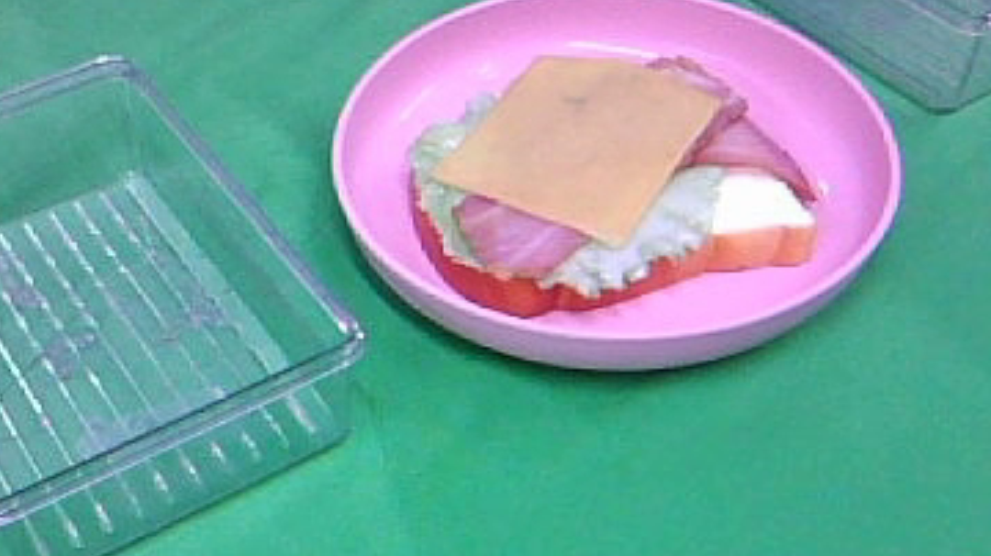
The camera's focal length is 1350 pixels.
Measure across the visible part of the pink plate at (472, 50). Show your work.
Real span ≈ 20.7 cm
Opposite edges: (334, 176), (898, 176)
Span in pixels = 898 − 334 = 564 px
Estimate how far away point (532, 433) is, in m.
0.464
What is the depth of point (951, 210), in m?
0.529
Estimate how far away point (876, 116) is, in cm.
51.8
